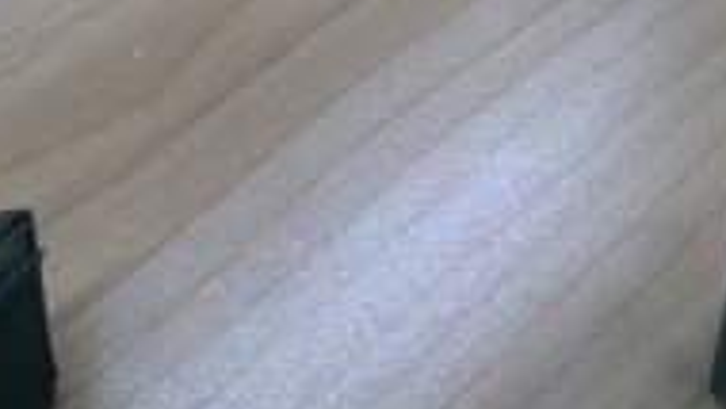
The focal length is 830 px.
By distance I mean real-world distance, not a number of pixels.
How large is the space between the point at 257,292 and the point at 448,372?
27mm

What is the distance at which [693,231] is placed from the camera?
0.383 ft

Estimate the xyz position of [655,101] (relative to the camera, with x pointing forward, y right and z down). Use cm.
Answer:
(12.7, 4.3, -1.5)

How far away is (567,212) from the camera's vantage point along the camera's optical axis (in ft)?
0.383

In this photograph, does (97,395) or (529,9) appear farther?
(529,9)

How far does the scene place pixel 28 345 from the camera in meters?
0.086

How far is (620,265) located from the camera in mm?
114

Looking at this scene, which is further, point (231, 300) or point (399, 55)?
point (399, 55)

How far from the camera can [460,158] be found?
120 mm

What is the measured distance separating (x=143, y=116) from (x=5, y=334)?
1.86 inches

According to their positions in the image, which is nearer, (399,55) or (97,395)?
(97,395)

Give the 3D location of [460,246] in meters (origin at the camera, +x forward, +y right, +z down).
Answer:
(0.113, 0.013, 0.006)

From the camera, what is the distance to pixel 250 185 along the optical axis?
0.116 metres

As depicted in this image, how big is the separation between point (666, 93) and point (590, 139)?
1.5 cm

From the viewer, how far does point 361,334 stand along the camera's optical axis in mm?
107

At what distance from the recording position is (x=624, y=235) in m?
0.116

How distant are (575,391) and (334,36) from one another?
0.063 metres

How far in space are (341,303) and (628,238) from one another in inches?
1.60

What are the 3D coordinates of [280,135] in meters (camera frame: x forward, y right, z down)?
(0.120, -0.012, -0.010)

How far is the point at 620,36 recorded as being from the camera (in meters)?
0.132

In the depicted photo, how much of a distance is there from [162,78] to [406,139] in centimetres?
3.7
